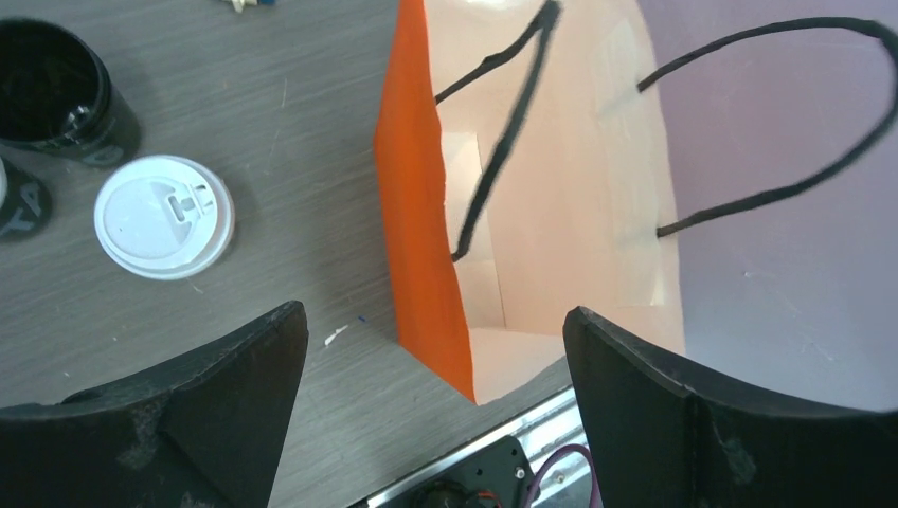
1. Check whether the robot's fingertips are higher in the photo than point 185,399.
Yes
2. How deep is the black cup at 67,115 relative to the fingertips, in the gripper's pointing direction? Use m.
0.252
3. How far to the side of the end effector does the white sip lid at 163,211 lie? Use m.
left by 0.194
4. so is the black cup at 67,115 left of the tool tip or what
Yes
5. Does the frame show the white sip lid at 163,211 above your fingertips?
Yes
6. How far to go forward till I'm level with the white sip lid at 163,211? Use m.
0.150
